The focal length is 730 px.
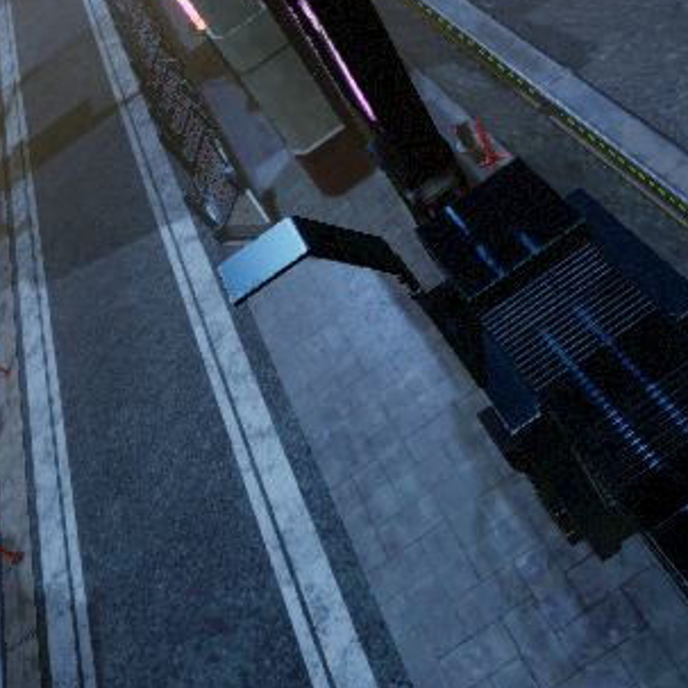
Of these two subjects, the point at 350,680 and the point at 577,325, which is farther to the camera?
the point at 350,680

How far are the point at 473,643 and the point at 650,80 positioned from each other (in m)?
9.73

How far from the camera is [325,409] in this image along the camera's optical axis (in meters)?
10.6

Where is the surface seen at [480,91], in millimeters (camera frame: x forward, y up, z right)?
(13782, 5011, 2693)

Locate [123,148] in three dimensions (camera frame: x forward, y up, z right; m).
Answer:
(17.18, 4.75, -5.28)

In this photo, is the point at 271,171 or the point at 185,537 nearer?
the point at 185,537

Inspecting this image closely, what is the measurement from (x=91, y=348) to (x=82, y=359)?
26 centimetres

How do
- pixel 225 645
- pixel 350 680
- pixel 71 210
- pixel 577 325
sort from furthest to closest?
pixel 71 210
pixel 225 645
pixel 350 680
pixel 577 325

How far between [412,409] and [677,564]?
19.3ft

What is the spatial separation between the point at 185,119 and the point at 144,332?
5141 millimetres

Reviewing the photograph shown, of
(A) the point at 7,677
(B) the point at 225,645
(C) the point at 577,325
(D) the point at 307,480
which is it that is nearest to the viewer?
(C) the point at 577,325

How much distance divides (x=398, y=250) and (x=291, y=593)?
5.22 metres

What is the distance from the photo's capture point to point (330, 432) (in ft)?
34.1

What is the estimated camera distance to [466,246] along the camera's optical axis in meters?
5.85

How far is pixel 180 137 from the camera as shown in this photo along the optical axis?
15.7m

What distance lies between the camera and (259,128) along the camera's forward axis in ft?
49.3

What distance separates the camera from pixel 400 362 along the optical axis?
1044cm

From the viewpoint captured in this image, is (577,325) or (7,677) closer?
(577,325)

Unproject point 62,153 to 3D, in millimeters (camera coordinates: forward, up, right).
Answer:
(18497, 4981, -7237)

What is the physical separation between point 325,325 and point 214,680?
4956 mm

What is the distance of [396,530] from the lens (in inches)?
364

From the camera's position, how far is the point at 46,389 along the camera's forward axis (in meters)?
13.8

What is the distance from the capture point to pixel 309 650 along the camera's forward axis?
9.03 m
